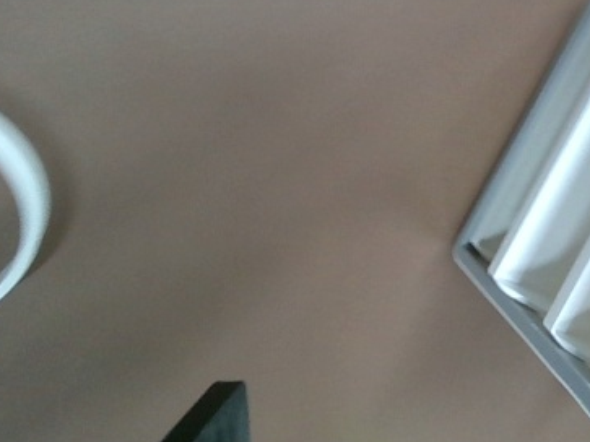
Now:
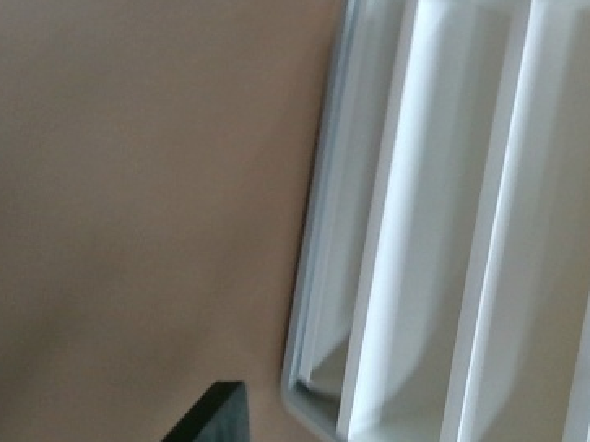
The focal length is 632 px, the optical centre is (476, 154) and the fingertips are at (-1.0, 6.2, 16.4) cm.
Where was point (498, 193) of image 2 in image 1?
out of view
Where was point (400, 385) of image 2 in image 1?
[542, 263]
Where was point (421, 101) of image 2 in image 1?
out of view
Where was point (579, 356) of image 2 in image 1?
out of view
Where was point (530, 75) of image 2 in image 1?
out of view
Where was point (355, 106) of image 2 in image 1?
[579, 58]
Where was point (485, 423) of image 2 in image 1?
out of view
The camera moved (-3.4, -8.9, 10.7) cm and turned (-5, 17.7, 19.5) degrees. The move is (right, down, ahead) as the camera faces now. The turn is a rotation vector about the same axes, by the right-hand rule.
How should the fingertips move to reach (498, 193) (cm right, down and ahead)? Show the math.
Same point in image 1: out of view, so can't triangulate
Depth by eye: about 29.7 cm
Right of the camera = (x - centre x) * depth / focal length = (498 - 476) * 29.7 / 632 = 1.0 cm
Down from the camera = (y - centre y) * depth / focal length = (193 - 154) * 29.7 / 632 = 1.8 cm
Offset = (right, down, depth) - fingertips = (1.0, 1.8, 29.7) - (-1.0, 6.2, 16.4) = (2.0, -4.4, 13.3) cm
Between the fingers? no
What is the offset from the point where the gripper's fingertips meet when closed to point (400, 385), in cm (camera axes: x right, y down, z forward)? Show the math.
Same point in image 1: (542, 263)
Lens distortion: small
With the camera's turn undone = (542, 263) rotated by (5, -17.7, -19.5) degrees = (372, 213)
Disparity in y = 213 - 385 = -172 px
Pixels from centre = 213 - 154 = 59 px
Depth = (focal length * move down - pixels from centre * move ahead) / disparity = (632 * (-8.9) - 59 * 10.7) / (-172) = (-5624.8 - 631.3) / (-172) = -6256.1 / (-172) = 36.4 cm
Right of the camera = (x - centre x) * depth / focal length = (400 - 476) * 36.4 / 632 = -4.4 cm
Down from the camera = (y - centre y) * depth / focal length = (385 - 154) * 36.4 / 632 = 13.3 cm
Offset = (right, down, depth) - fingertips = (-4.4, 13.3, 36.4) - (-1.0, 6.2, 16.4) = (-3.4, 7.1, 20.0) cm
Between the fingers? no
